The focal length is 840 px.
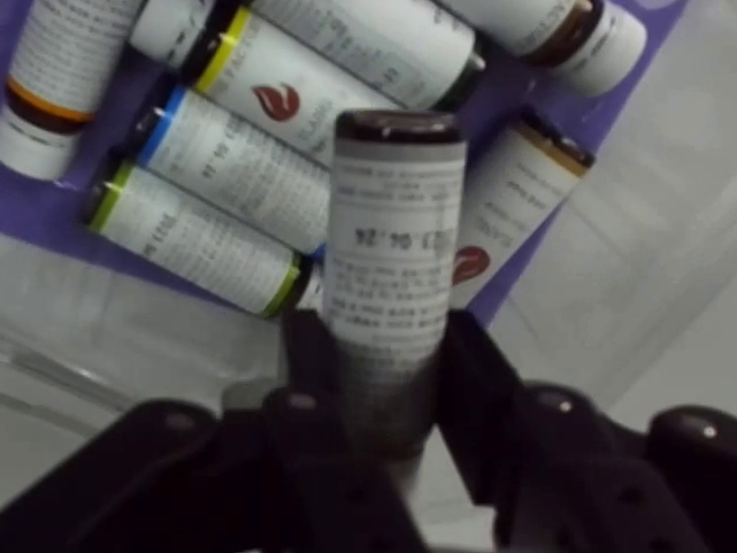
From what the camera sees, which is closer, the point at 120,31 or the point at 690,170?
the point at 120,31

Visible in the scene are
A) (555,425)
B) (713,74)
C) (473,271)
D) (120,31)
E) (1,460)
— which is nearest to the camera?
(555,425)

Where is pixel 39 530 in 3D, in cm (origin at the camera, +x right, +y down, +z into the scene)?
(-3.7, 2.9, 9.2)

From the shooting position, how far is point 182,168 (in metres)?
0.205

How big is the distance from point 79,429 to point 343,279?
6.12 inches

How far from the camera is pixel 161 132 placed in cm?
19.9

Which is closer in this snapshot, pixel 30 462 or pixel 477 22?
pixel 477 22

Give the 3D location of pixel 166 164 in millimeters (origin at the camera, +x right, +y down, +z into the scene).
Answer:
(-50, -28, 204)

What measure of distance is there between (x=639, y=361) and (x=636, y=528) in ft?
0.646

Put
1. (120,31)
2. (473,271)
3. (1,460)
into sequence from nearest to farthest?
1. (120,31)
2. (473,271)
3. (1,460)

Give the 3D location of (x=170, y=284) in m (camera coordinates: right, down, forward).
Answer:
(-0.059, 0.002, 0.247)

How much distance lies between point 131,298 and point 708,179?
16.9 centimetres

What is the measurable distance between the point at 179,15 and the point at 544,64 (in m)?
0.087

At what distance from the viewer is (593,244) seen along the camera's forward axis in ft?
0.857

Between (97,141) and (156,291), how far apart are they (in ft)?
0.167

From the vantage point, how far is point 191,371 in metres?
0.264

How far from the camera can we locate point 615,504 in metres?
0.102

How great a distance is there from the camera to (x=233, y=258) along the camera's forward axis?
0.720 feet

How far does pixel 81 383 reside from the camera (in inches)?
10.25

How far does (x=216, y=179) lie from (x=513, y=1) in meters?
0.080

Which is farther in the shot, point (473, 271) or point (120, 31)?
point (473, 271)

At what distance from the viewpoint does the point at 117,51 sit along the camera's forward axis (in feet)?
0.643

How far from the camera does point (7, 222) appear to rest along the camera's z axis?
0.229 metres
